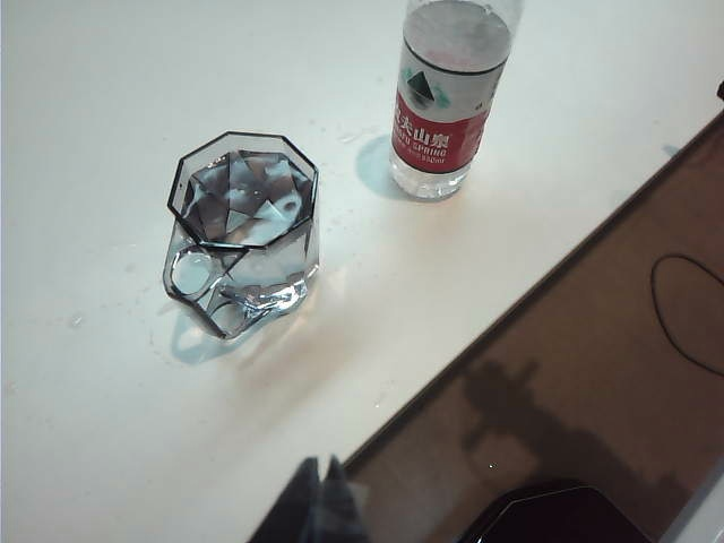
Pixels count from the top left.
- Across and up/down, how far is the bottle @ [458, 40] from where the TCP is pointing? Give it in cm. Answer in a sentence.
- The end effector points straight at the bottle after shifting 5.6 cm right and 5.3 cm up.
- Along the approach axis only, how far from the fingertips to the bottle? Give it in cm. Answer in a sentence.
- The along-axis distance from the fingertips to the bottle works out to 25.3 cm.
